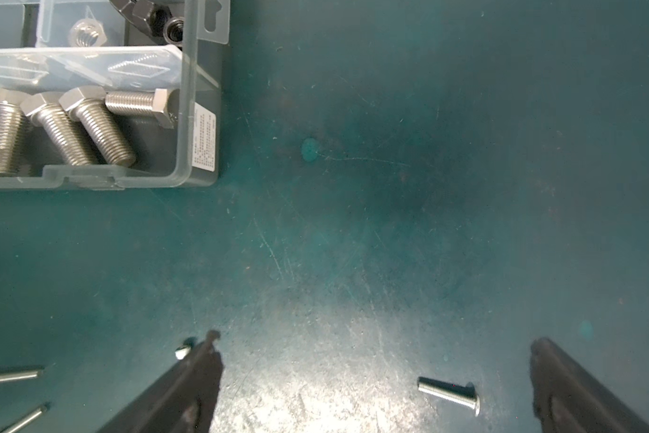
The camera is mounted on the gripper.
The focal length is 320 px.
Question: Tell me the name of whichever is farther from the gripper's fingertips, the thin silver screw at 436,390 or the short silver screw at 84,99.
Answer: the short silver screw

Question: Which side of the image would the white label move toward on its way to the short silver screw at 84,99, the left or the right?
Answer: left

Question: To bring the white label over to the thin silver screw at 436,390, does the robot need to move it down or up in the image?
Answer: down

